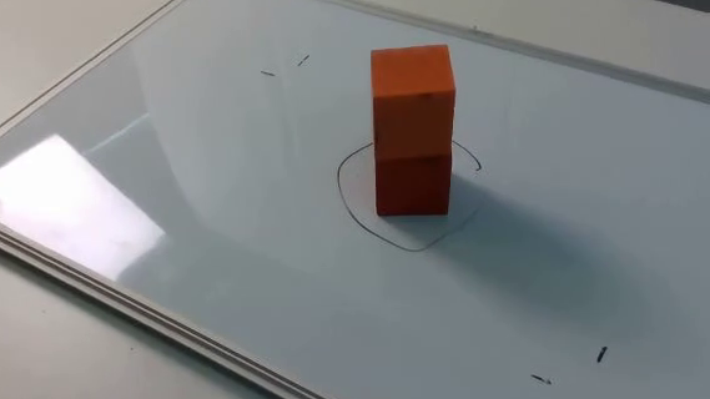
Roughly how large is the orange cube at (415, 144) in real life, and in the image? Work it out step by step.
Actual size ≈ 10.9 cm
Edges: (412, 47), (418, 213)
Apparent size = sqrt((418 - 412)^2 + (213 - 47)^2) = 166 px
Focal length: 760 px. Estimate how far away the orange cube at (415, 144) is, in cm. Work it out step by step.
Depth = focal length * actual size / apparent size = 760 * 10.9 / 166 = 49.9 cm
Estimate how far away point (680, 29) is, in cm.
66.2
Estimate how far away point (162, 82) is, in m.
0.66
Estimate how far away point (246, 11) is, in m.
0.72
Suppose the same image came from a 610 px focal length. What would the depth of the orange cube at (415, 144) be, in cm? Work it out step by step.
Depth = focal length * actual size / apparent size = 610 * 10.9 / 166 = 40.1 cm
